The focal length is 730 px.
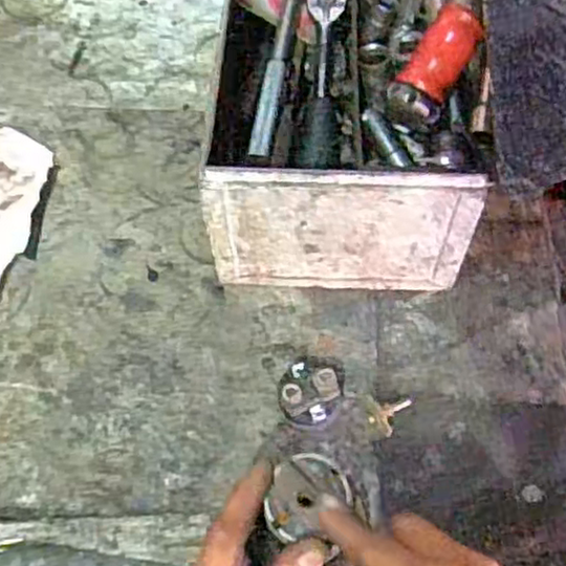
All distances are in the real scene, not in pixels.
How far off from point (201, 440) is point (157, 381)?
5.6cm

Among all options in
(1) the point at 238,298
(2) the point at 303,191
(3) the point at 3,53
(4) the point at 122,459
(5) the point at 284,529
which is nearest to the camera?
(5) the point at 284,529

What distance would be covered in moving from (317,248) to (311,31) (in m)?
0.216

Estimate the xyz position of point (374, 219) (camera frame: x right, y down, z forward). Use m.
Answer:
(0.062, -0.043, 0.489)

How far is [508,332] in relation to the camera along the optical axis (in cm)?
55.9

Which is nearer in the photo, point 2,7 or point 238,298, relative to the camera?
point 238,298

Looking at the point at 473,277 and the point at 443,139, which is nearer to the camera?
the point at 443,139

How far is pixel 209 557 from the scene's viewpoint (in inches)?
15.96

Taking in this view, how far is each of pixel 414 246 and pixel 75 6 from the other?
467mm

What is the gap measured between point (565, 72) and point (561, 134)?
0.048 m

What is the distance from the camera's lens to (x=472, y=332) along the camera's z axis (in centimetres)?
56.1

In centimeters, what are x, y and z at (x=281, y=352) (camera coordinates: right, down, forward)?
(-0.1, 5.2, 55.9)

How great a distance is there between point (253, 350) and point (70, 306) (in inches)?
5.90

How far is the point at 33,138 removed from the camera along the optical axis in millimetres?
658

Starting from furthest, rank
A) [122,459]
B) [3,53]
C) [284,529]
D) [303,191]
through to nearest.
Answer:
[3,53] > [122,459] > [303,191] > [284,529]

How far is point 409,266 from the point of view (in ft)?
1.792

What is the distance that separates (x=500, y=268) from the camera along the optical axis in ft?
1.899

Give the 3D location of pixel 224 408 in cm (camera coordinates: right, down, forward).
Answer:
(-4.1, 8.9, 54.0)

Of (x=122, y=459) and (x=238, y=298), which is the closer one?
(x=122, y=459)

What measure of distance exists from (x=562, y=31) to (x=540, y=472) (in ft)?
1.023

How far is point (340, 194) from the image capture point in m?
0.468

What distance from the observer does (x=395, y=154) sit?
0.502 metres

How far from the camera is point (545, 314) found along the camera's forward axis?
0.564m
